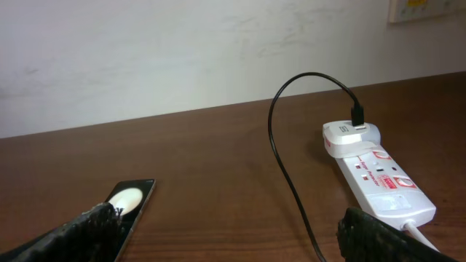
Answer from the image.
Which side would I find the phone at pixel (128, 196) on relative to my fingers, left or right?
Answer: left
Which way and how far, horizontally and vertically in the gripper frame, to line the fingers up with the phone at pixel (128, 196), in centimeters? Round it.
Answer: left 16; down 18
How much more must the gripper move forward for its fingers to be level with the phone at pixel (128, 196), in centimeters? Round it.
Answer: 22
